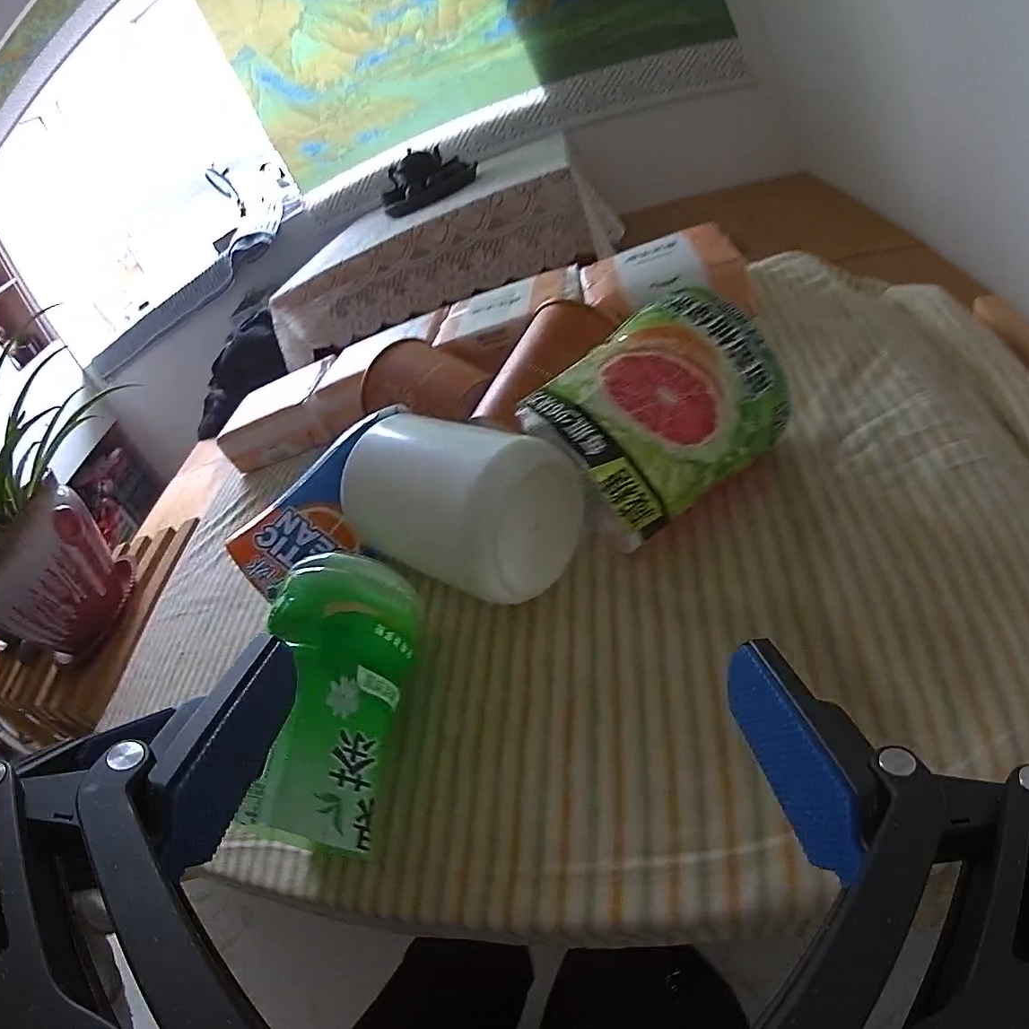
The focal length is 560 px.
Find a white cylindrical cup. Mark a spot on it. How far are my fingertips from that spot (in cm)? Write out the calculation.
Where the fingertips would meet: pixel (514, 636), depth ≈ 12.9 cm
White cylindrical cup: pixel (479, 508), depth ≈ 21.0 cm
Forward = object depth - fingertip depth = 21.0 - 12.9 = 8.1 cm
Right of the fingertips ≈ -1.3 cm
Down from the fingertips ≈ -2.7 cm
Distance = sqrt(forward^2 + right^2 + down^2) = sqrt(8.1^2 + (-1.3)^2 + (-2.7)^2) = 8.6 cm
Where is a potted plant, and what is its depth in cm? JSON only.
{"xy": [40, 569], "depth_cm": 35.1}
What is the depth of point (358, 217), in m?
1.608
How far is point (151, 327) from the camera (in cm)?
190.0
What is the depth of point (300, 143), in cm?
144.5
